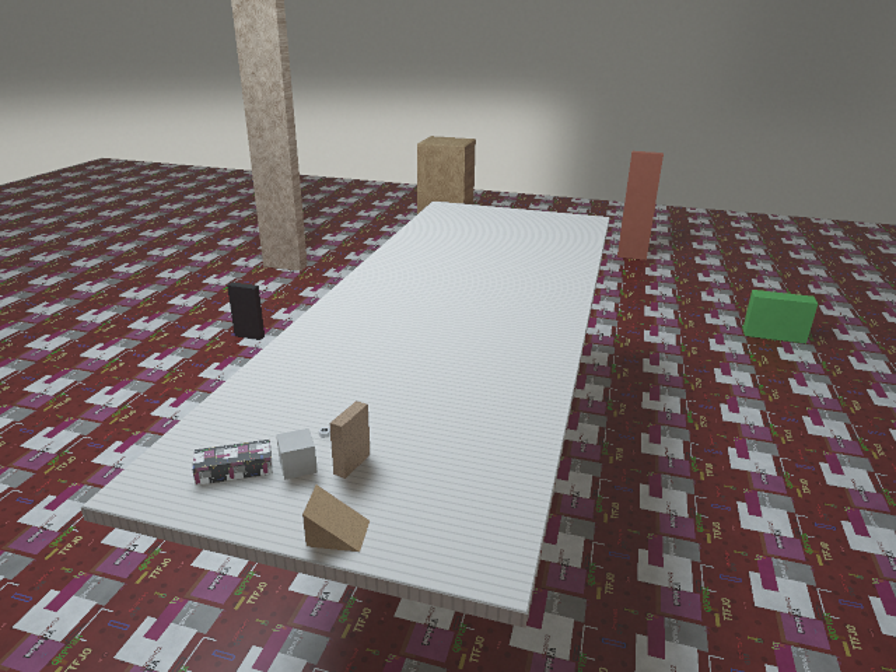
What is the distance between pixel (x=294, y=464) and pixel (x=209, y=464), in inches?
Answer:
5.3
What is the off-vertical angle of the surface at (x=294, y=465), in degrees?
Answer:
0
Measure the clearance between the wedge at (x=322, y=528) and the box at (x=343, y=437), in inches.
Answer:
3.5
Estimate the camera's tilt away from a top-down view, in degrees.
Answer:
63
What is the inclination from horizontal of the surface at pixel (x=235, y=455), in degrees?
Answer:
2
